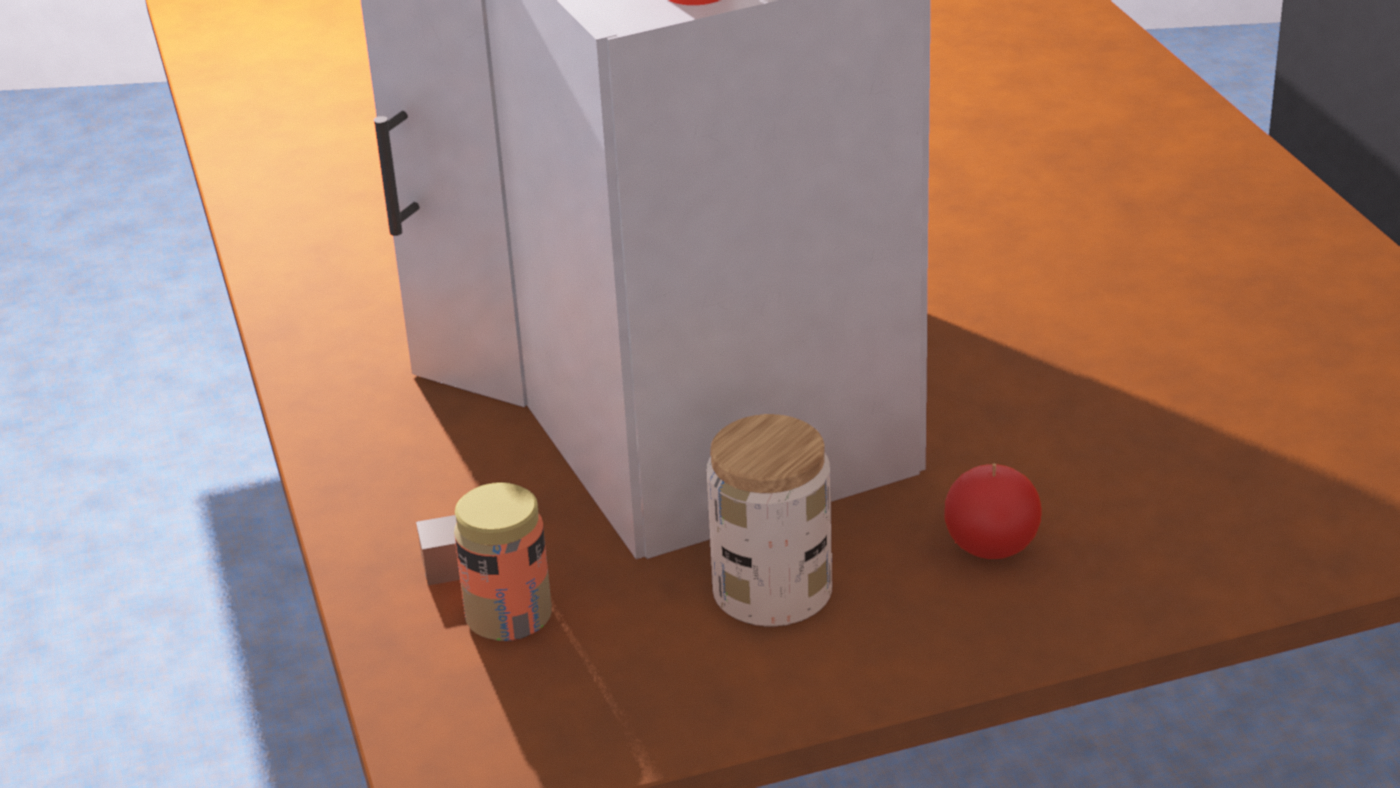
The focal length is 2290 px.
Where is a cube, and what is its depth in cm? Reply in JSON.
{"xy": [438, 549], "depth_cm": 174.9}
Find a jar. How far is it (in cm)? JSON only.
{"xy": [770, 520], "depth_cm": 164.3}
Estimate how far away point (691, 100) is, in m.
1.59
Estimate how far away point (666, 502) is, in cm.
176.1
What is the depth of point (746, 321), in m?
1.71
